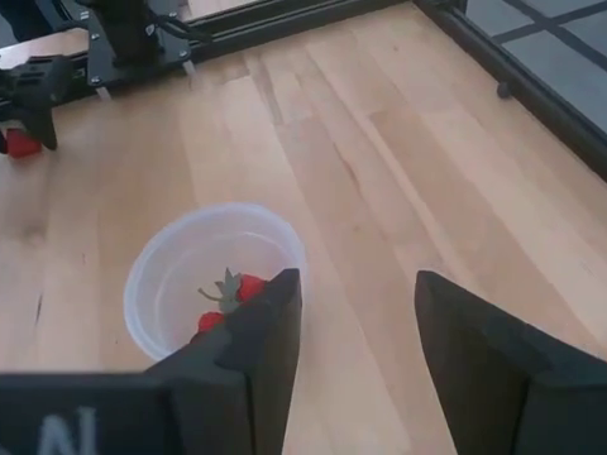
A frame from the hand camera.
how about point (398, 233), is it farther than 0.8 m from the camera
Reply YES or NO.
NO.

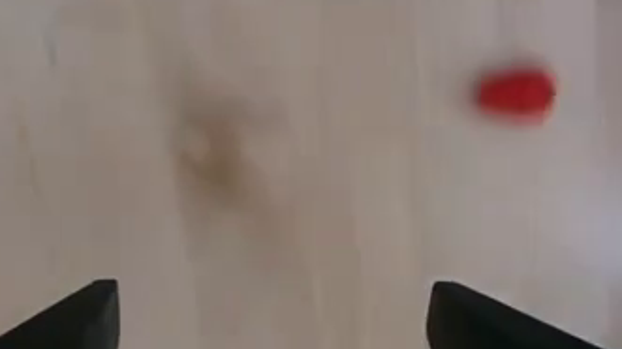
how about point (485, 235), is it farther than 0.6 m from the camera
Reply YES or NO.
NO.

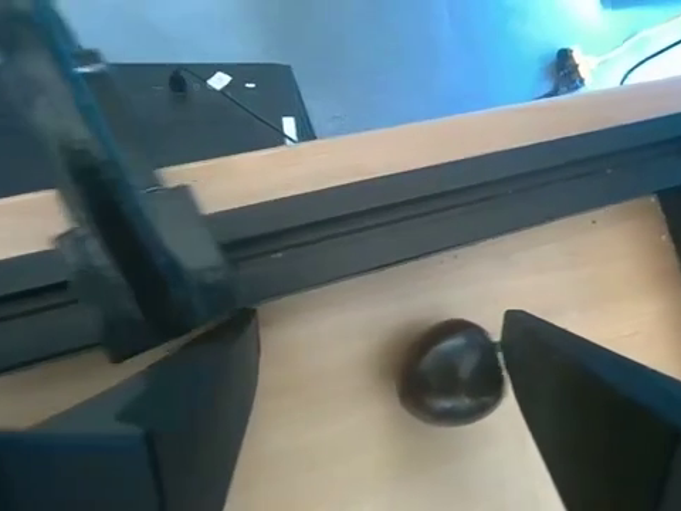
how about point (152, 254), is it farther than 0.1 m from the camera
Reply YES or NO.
NO.

